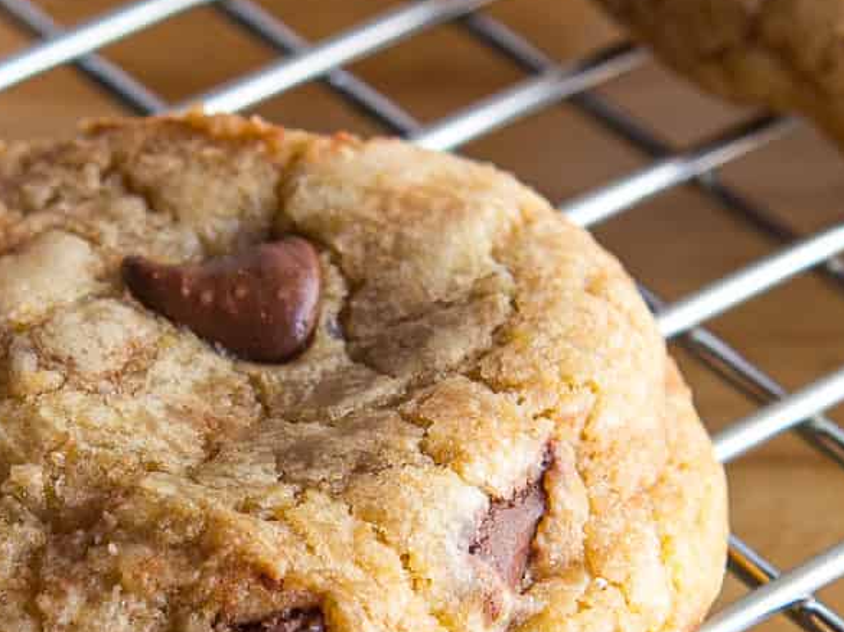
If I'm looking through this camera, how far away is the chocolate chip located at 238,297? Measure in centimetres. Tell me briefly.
Somewhere near 27.8 cm.

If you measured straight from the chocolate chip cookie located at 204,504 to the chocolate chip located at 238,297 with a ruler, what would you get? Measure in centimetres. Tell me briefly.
About 2.0 cm, straight-line.

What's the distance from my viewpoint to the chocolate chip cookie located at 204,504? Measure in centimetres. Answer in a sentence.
That's 26.2 cm.

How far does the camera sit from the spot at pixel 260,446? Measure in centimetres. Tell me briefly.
Approximately 26.9 cm.

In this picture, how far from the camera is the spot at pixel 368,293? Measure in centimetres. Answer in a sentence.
It's about 28.2 cm away.

